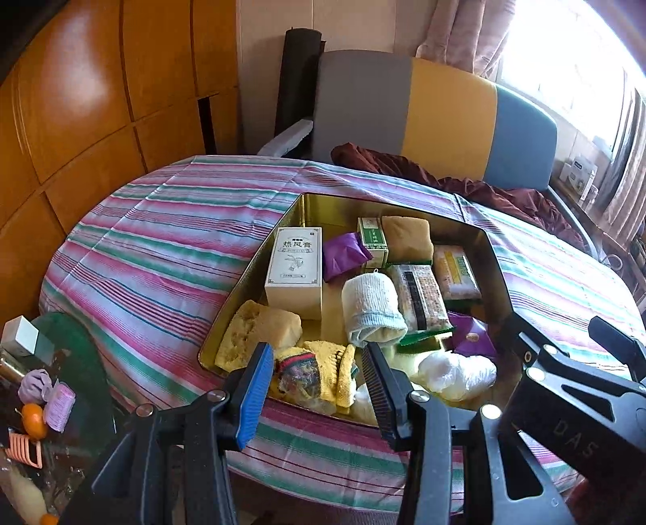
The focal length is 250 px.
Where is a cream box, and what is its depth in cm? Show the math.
Position in the image: (294, 274)
Edge pixels: (267, 273), (321, 273)
Apparent size = 321 - 267 = 54 px
Actual size: about 5.1 cm
Distance = focal length * actual size / apparent size = 250 * 5.1 / 54 = 23.6 cm
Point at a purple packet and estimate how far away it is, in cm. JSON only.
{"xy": [344, 252], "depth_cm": 28.6}
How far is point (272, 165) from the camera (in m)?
0.521
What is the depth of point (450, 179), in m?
0.502
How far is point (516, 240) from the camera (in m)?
0.374
